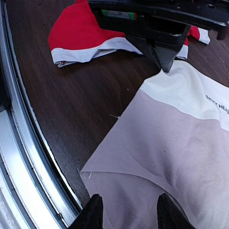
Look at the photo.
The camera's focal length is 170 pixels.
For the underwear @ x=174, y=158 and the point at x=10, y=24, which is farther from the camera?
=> point at x=10, y=24
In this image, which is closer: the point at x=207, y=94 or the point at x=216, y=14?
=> point at x=216, y=14
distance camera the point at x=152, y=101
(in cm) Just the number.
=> 17.5
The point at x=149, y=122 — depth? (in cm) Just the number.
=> 16.7
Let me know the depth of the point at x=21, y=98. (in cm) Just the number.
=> 16.5
